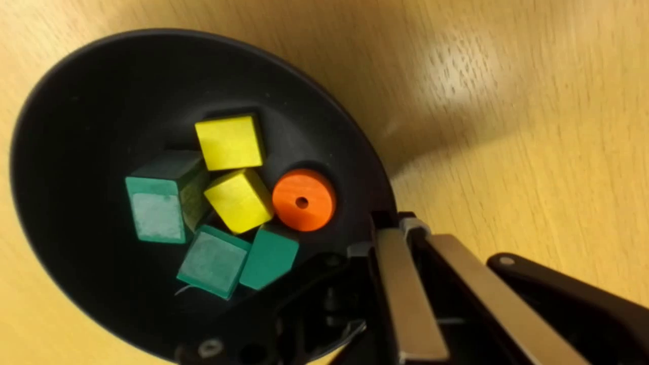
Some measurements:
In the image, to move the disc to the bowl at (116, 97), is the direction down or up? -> Up.
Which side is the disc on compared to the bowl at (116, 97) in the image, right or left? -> Right.
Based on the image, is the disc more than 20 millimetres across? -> Yes.
